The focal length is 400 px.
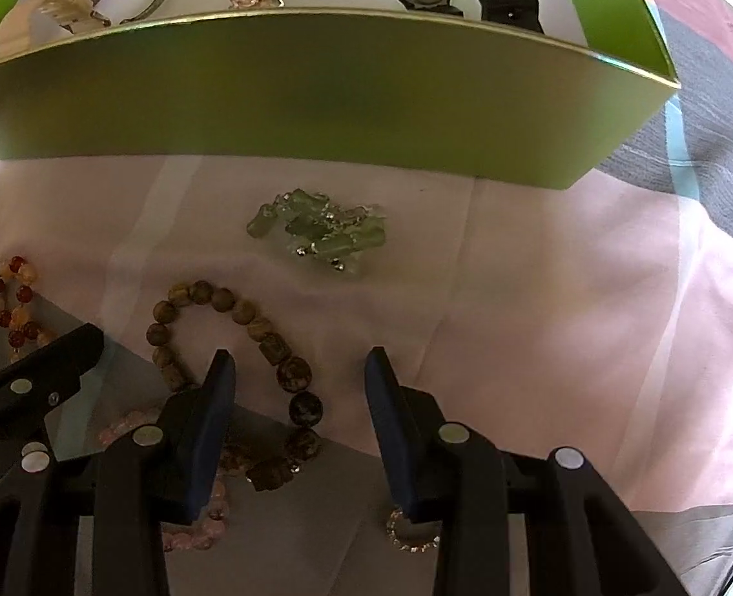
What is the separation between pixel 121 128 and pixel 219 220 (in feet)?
0.163

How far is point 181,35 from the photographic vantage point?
0.066 metres

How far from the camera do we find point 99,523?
0.048 meters

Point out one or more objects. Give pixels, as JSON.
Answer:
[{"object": "brown bead bracelet", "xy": [244, 349]}, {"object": "green stone bracelet", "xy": [318, 229]}]

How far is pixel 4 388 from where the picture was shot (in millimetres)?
76

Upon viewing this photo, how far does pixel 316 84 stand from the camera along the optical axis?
0.287ft

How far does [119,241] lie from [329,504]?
0.122 m

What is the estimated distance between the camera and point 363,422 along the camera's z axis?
123mm

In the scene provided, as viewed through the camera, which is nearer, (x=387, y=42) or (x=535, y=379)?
(x=387, y=42)

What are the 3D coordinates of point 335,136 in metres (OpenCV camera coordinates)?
(-0.009, -0.050, 0.115)

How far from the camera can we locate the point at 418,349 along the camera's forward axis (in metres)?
0.126

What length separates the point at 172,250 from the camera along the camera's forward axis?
0.128 m

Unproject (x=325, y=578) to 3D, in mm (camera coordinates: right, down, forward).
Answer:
(-10, 100, 115)

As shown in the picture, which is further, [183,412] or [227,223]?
[227,223]

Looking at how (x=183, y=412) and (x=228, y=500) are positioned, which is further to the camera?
(x=228, y=500)

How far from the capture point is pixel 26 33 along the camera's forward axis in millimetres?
76

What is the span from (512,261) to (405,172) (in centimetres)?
4.8

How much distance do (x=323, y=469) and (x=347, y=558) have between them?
3.6 centimetres
